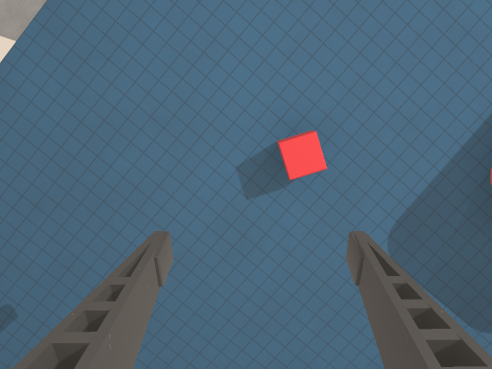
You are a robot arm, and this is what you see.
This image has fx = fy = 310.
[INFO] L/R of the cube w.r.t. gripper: Right.
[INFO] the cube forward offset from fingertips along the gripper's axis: 109 millimeters.
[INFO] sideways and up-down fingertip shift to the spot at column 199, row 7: 48 millimeters to the left and 95 millimeters up.
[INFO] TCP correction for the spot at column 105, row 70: 125 millimeters to the left and 48 millimeters up.
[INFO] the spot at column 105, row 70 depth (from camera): 249 millimeters.
